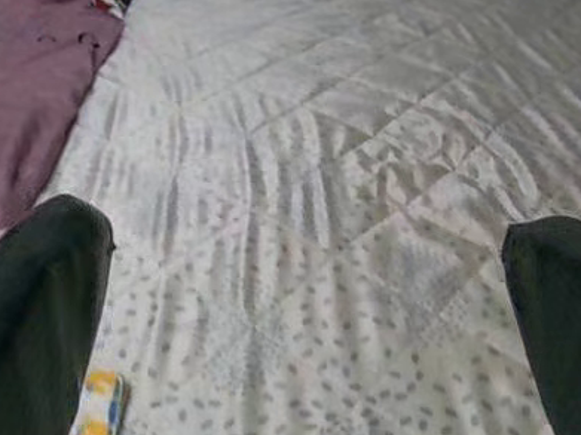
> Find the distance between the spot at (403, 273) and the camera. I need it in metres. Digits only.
0.498
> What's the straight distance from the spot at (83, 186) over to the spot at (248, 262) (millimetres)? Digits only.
188
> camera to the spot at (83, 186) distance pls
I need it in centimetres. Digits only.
56.7
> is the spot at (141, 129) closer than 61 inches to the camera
Yes.
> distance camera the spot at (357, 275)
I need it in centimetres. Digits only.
49.4
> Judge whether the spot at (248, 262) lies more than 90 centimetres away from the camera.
No.
